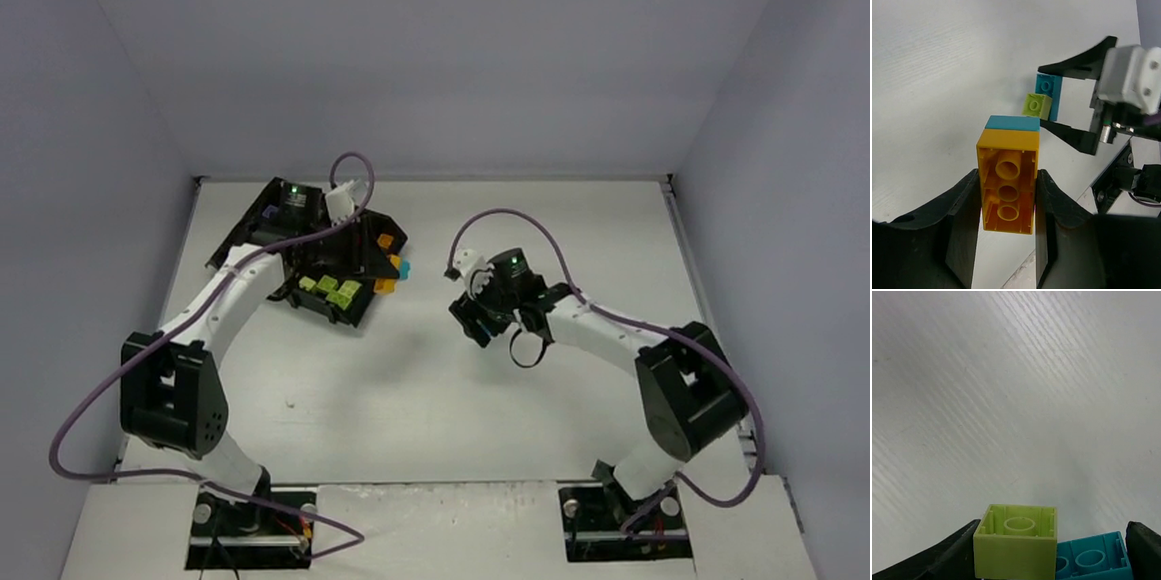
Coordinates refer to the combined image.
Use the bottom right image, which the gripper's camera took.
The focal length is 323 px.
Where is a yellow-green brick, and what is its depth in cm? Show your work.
Pixel: (1014, 542)
Edge pixels: (973, 543), (1056, 543)
Size in pixels = 1056 - 973 = 83 px
True size: about 3.2 cm
Depth = focal length * true size / size in pixels = 323 * 3.2 / 83 = 12.5 cm
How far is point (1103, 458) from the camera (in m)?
0.20
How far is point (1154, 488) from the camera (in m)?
0.20
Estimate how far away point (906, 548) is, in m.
0.19
